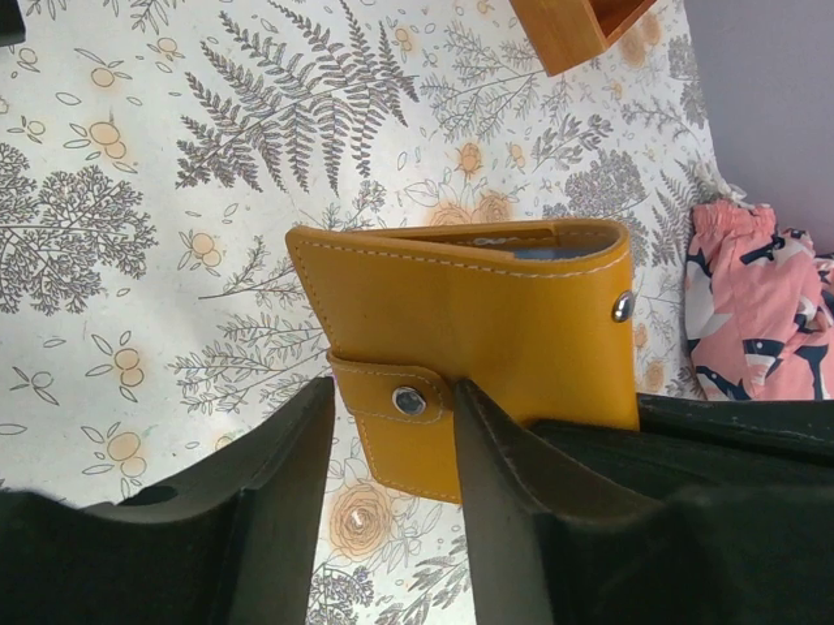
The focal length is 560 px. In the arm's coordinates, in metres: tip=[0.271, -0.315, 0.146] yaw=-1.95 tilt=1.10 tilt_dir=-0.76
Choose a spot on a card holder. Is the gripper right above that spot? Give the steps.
Card holder: at (490, 302)
Spot straight below the gripper: (394, 388)
Error right in the image: about -0.003 m
Error up in the image: about 0.019 m
Image right, in the arm's axes = (cos(yaw), sin(yaw)) = (cos(-1.95), sin(-1.95)) = (-0.370, -0.929)
Image up, in the arm's axes = (-sin(yaw), cos(yaw)) = (0.929, -0.370)
Move = error right * image right + error up * image up = -0.003 * (-0.370, -0.929) + 0.019 * (0.929, -0.370) = (0.019, -0.004) m
Goal = tip + move = (0.271, -0.315) + (0.019, -0.004) = (0.290, -0.319) m
Length of the move = sqrt(0.019^2 + (-0.004)^2) = 0.019 m
Lined up (within 0.02 m)? 0.019 < 0.02, so yes
